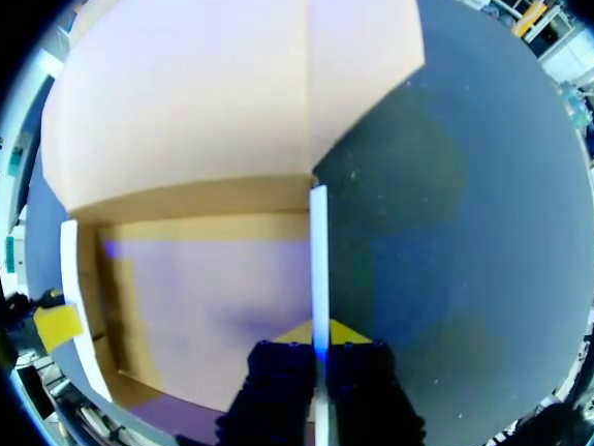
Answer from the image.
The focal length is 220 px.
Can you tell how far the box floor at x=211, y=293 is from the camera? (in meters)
0.116 meters
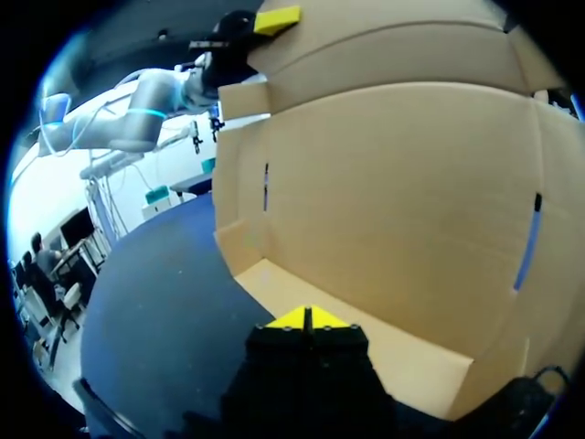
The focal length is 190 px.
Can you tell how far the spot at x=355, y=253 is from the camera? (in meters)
0.112 meters
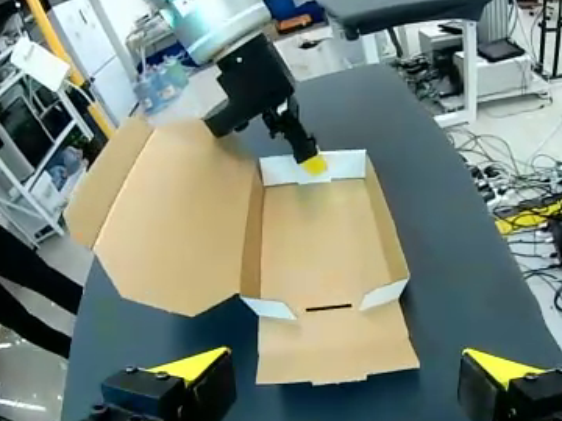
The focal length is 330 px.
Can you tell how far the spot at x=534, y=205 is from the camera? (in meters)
1.047 meters
